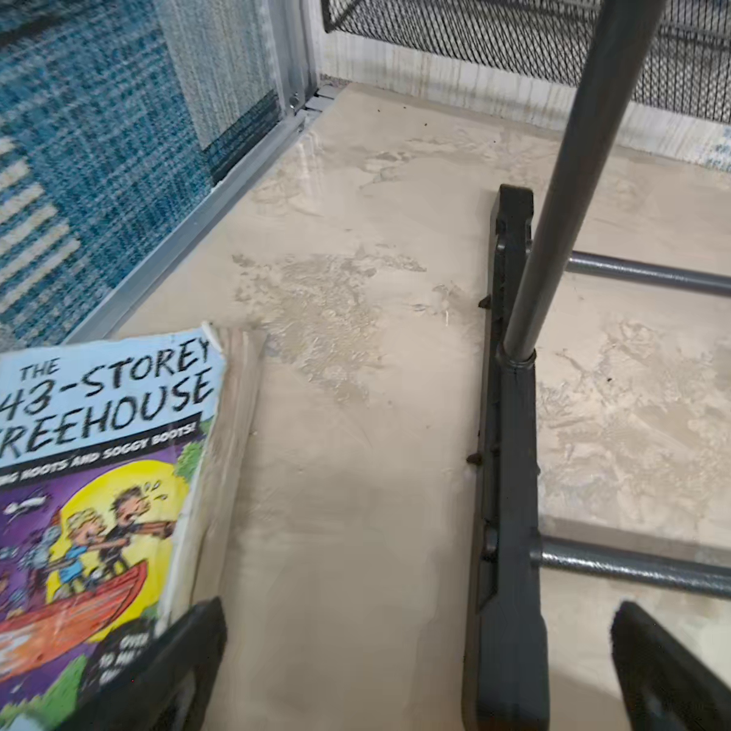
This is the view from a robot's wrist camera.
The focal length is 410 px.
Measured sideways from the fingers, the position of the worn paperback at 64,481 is 5 inches to the left.
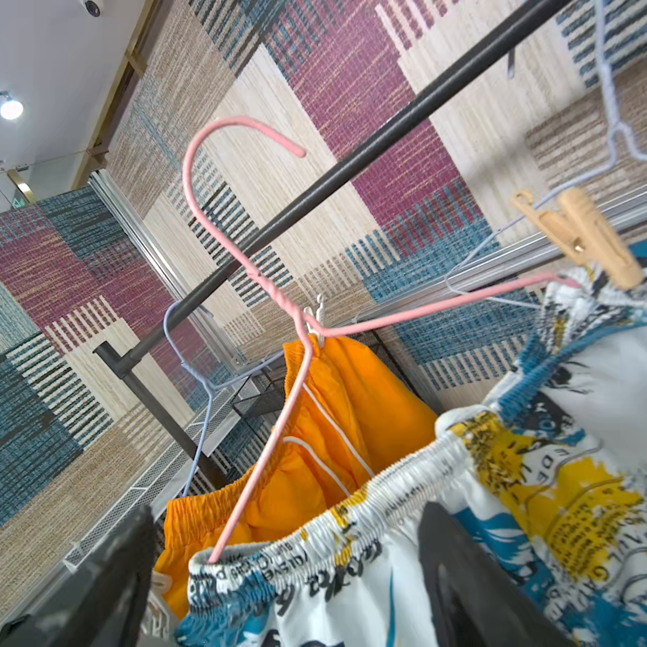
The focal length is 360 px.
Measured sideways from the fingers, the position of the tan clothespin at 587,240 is 6 inches to the right.
